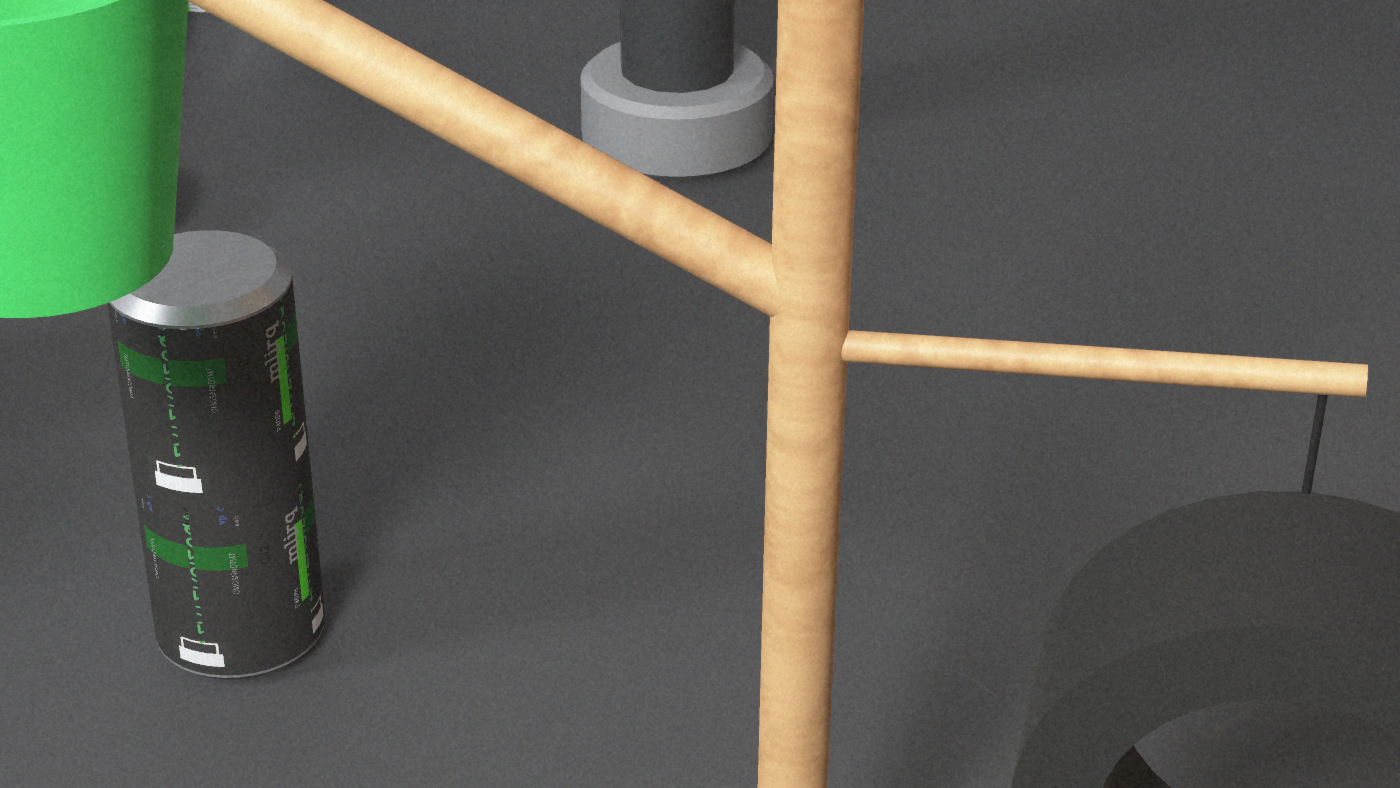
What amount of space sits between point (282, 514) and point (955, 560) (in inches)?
8.92

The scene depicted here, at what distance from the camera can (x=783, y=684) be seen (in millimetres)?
553

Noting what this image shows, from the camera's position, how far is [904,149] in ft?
3.469

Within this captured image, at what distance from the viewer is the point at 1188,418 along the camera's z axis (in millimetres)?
874

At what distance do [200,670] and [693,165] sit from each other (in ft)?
1.217

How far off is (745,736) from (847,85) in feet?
0.978

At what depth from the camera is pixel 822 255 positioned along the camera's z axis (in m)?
0.492

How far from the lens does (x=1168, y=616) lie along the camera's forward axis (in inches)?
18.94

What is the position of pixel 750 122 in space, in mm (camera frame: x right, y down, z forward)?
(22, -117, 1027)

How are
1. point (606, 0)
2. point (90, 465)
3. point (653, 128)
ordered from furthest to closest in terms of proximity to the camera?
point (606, 0) → point (653, 128) → point (90, 465)

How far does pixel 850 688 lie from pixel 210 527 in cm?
20.1

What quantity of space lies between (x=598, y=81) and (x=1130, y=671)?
0.598 metres

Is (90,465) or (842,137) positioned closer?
(842,137)

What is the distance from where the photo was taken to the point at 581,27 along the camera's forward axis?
45.95 inches

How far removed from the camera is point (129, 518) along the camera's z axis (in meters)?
0.816

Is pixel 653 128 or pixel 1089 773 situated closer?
pixel 1089 773

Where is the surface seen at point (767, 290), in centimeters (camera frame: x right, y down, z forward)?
(1.4, -2.2, 50.1)

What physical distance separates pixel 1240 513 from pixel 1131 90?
63.6 centimetres

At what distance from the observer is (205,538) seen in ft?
2.327

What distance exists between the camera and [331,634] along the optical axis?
763 millimetres

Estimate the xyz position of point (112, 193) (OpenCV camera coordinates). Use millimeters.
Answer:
(-128, -44, 523)

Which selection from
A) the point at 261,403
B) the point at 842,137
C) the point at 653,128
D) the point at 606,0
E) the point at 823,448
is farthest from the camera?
the point at 606,0

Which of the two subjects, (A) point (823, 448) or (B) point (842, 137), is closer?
(B) point (842, 137)
